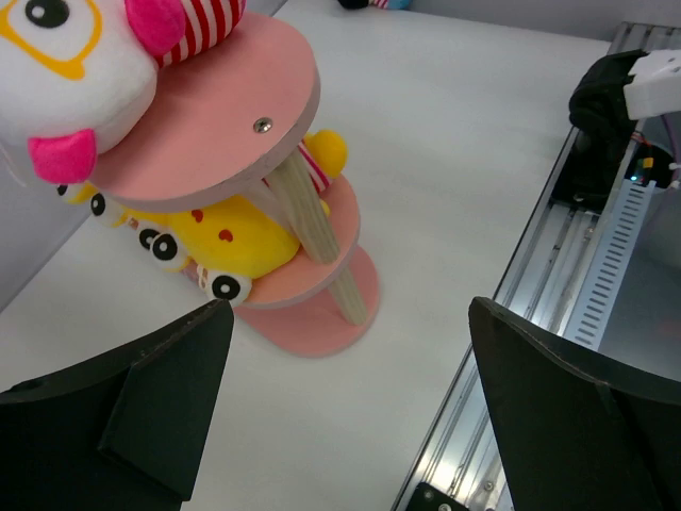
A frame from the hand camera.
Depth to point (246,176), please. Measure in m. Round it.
Approx. 0.25 meters.
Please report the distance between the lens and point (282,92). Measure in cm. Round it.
Approx. 27 centimeters.
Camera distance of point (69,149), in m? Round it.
Approx. 0.23 meters.
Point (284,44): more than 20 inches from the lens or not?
No.
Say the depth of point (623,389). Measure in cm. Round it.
Approx. 7 centimeters.
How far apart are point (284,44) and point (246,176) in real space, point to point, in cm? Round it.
Approx. 11 centimeters.
